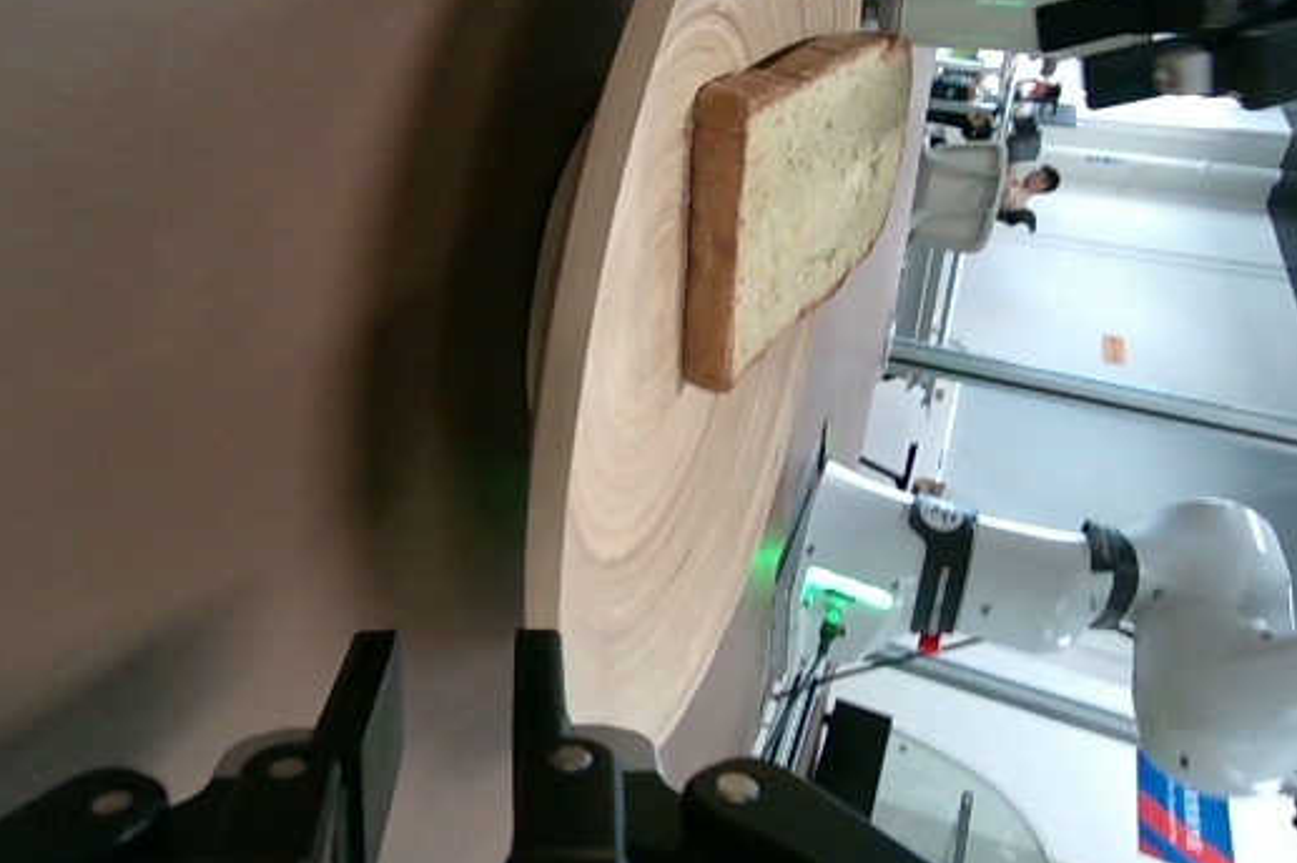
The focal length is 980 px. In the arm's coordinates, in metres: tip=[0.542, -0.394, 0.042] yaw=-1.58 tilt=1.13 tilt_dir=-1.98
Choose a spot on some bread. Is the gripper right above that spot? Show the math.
Bread: at (796, 134)
Going straight down, the gripper lands at: (257, 607)
Error right in the picture ≈ 0.215 m
Error up in the picture ≈ 0.043 m
Picture right, in the arm's axes = (cos(yaw), sin(yaw)) = (cos(-1.58), sin(-1.58)) = (-0.009, -1.000)
Picture up, in the arm's axes = (-sin(yaw), cos(yaw)) = (1.000, -0.009)
Move = error right · picture right + error up · picture up = 0.215 · (-0.009, -1.000) + 0.043 · (1.000, -0.009) = (0.041, -0.215) m
Goal = tip + move = (0.542, -0.394) + (0.041, -0.215) = (0.583, -0.609) m
Length of the move = √(0.041² + (-0.215)²) = 0.219 m
Lined up (within 0.02 m)? 0.219 ≥ 0.02, so no
